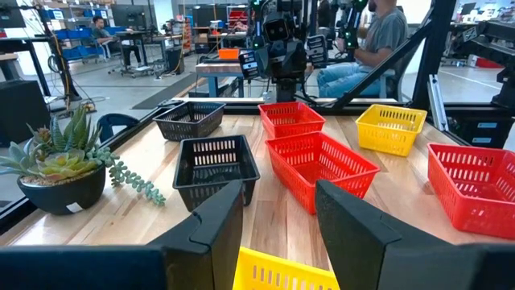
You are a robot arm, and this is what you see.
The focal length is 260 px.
### How far apart sideways are the gripper tips and the small potted green plant seen at (59, 164), and in what direction, in centimeters? Tell me briefly.
Close to 27.1 cm left.

### In this picture, how far from the camera is the small potted green plant seen at (59, 164), in centimeters? Tell me briefly.
Roughly 33.6 cm.

